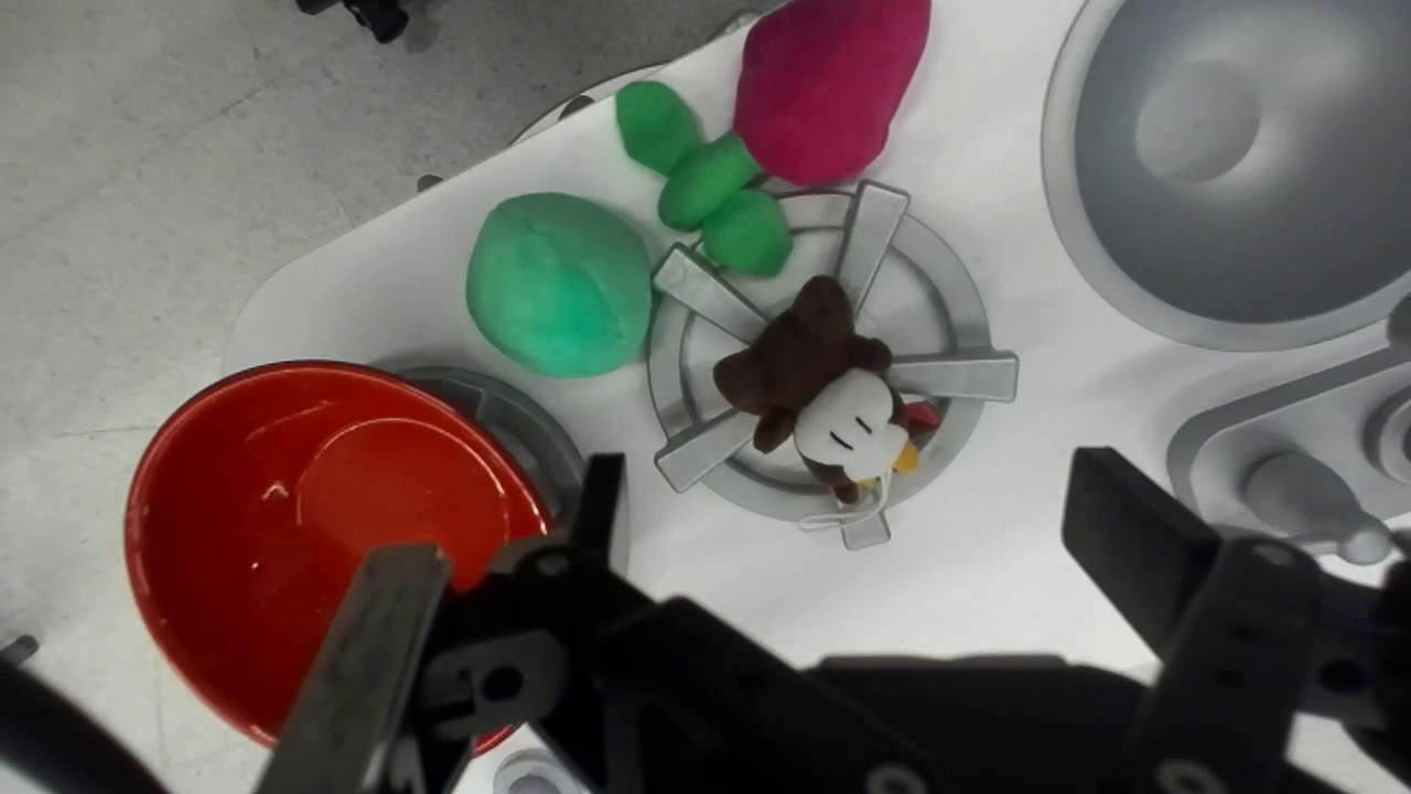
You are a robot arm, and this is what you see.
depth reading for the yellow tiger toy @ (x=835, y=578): no yellow tiger toy in view
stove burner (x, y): (x=959, y=378)
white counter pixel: (x=992, y=551)
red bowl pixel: (x=200, y=529)
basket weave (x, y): can't see any basket weave
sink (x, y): (x=1058, y=165)
